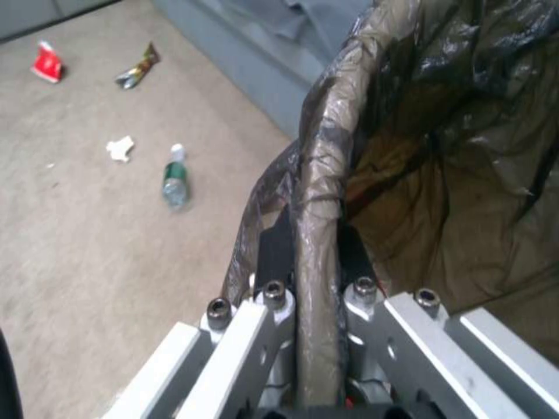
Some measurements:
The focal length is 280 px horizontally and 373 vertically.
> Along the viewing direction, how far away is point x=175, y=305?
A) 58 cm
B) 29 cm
A)
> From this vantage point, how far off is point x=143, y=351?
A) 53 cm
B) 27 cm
A)
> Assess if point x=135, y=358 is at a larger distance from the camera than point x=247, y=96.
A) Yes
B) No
B)
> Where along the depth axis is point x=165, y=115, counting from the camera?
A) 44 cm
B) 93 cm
B)
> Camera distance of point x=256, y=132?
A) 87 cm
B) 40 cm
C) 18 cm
A)
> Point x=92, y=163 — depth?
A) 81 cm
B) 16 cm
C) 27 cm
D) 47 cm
A)
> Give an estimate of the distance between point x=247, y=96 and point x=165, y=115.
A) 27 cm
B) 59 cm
A)
